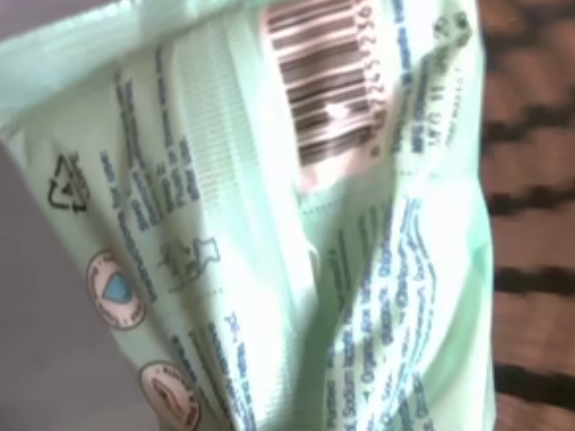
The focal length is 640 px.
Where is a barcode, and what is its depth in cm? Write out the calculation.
Position in the image: (321, 30)
Edges: (285, 86), (375, 63)
Span in the image = sqrt((375 - 285)^2 + (86 - 63)^2) = 93 px
Actual span: about 1.2 cm
Distance from the camera = focal length * actual span / span in the image = 640 * 1.2 / 93 = 8.3 cm
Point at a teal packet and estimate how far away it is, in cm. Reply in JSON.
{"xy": [239, 115], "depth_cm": 7.9}
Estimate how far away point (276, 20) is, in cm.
8.0
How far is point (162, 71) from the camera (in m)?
0.08
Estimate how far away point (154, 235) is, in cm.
8.1
